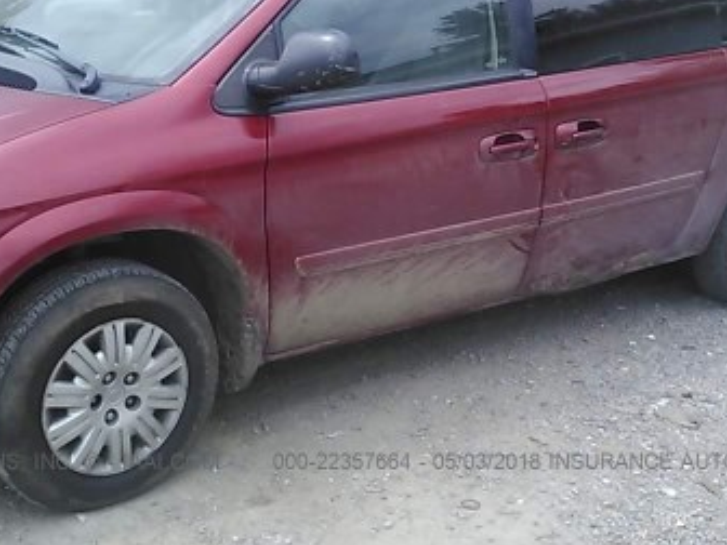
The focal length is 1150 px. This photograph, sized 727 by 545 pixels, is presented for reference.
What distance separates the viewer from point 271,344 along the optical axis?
3.70 meters

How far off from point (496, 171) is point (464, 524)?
1.23 metres

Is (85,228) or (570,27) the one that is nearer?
(85,228)

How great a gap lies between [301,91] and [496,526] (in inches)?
56.3

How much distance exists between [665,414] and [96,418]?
2.11 meters

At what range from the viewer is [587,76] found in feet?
14.0

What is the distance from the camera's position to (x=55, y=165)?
10.1ft

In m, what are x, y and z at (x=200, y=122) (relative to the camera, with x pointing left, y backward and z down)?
(0.48, -3.35, -0.44)

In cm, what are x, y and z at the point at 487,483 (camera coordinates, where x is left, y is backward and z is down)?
(-39, -374, 67)

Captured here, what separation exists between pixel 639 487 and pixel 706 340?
4.56ft

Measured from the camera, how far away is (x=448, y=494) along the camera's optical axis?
3.66 metres

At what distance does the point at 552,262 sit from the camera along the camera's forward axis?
14.4 feet

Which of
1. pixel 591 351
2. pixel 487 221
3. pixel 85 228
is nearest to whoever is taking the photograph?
pixel 85 228

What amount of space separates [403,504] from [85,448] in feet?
3.23

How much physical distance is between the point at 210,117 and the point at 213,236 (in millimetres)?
354

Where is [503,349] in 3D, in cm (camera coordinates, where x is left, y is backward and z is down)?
(-56, -473, 31)

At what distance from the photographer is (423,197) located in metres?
3.86

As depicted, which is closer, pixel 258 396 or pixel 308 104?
pixel 308 104

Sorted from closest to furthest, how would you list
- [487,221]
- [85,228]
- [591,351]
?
1. [85,228]
2. [487,221]
3. [591,351]

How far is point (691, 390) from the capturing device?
450 centimetres

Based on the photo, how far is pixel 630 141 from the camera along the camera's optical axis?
445cm

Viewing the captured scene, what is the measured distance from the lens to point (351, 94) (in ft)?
12.1

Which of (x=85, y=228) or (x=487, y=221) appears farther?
(x=487, y=221)
